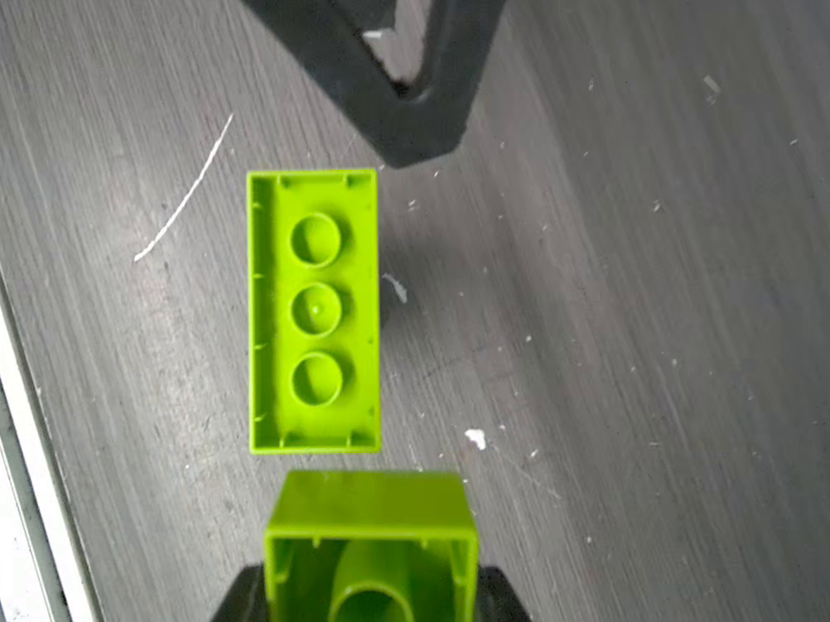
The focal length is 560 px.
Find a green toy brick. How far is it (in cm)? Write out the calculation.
Pixel: (314, 212)
Edges: (249, 312), (378, 310)
Span in the image = sqrt((378 - 249)**2 + (312 - 310)**2) = 129 px
True span ~ 3.1 cm
Distance = focal length * true span / span in the image = 560 * 3.1 / 129 = 13.5 cm
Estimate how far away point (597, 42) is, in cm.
26.1
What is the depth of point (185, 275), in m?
0.262
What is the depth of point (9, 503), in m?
0.261
